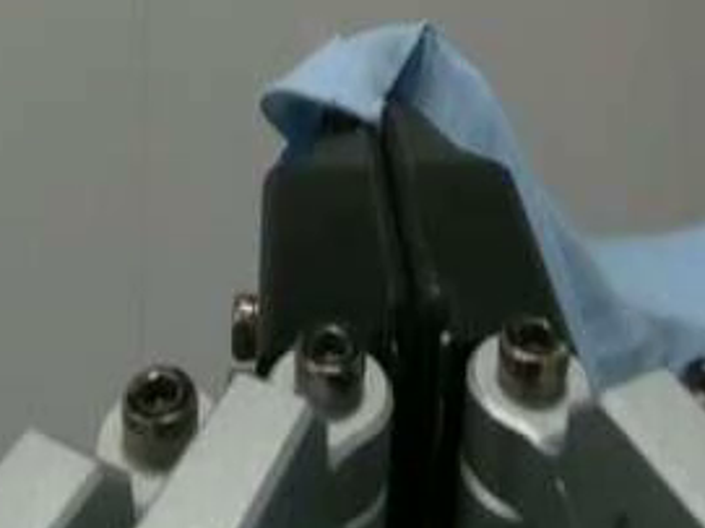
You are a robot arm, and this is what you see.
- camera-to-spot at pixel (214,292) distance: 27.8 inches
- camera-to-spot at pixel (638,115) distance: 34.7 inches
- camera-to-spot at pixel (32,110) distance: 25.1 inches
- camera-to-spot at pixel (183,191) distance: 27.2 inches
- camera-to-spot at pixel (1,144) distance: 24.7 inches
